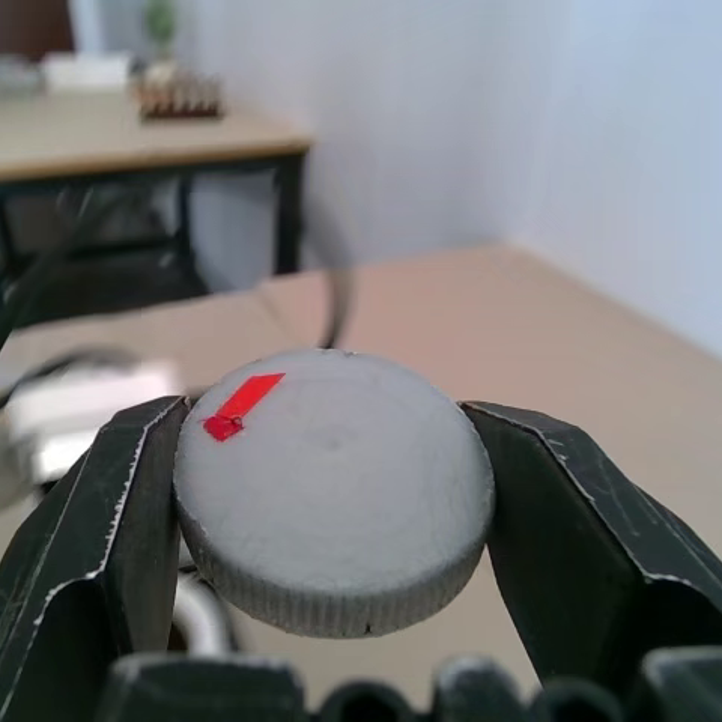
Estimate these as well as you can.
the lid span across - 0.05 m
